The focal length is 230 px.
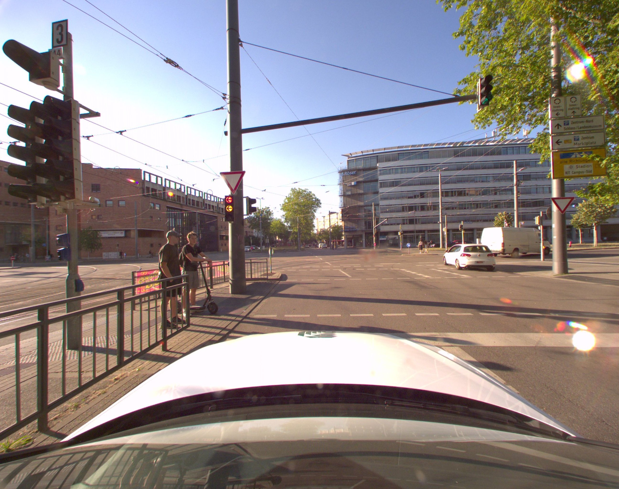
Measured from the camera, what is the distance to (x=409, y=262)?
1797 centimetres

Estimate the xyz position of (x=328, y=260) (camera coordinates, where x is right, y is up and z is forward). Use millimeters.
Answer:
(1371, -1624, 21798)

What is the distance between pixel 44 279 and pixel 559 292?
2451cm

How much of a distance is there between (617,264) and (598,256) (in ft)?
24.1

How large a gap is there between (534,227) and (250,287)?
2510cm

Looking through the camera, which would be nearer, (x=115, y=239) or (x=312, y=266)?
(x=312, y=266)

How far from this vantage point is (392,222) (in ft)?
195

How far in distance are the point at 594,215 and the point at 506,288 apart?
31.0 metres

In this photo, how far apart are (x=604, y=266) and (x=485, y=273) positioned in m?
6.65

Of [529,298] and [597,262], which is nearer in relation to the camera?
[529,298]

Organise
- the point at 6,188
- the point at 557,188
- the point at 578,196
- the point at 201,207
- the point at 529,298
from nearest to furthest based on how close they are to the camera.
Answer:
the point at 529,298
the point at 578,196
the point at 6,188
the point at 557,188
the point at 201,207

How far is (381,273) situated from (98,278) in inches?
646

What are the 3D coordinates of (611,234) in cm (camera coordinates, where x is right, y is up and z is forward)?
(8093, 235, 6295)

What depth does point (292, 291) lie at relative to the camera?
7651 millimetres

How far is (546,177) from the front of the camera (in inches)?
401

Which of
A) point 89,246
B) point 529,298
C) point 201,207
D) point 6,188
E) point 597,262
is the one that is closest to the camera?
point 529,298

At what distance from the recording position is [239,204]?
7.61 meters

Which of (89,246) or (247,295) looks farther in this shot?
(89,246)

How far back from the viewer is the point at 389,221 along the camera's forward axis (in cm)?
5965

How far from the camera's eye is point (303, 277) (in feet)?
36.1

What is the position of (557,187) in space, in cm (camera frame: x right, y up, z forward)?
(6006, 1353, 5701)

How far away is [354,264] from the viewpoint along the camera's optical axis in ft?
55.6

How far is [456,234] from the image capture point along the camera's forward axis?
194 ft
